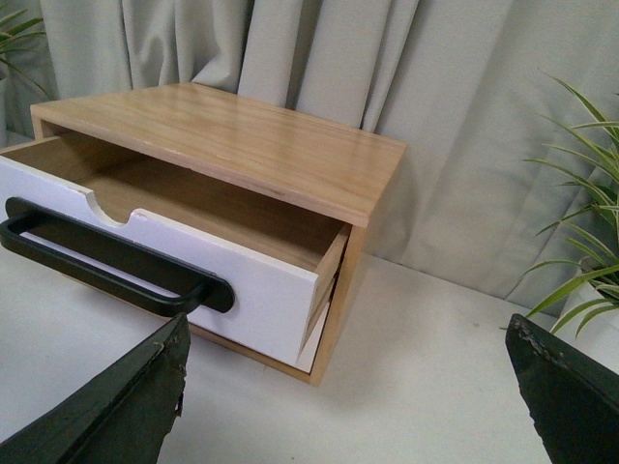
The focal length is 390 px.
Are the camera and the spot at pixel (215, 136) less than 20 cm apart?
Answer:
No
Estimate the distance between the camera and the spot at pixel (362, 78).
Answer:
Roughly 51.3 cm from the viewpoint.
distance camera the spot at pixel (451, 185)
Answer:
That's 56.0 cm.
Let me know the depth of the spot at pixel (330, 150).
Answer:
Depth: 43.6 cm.
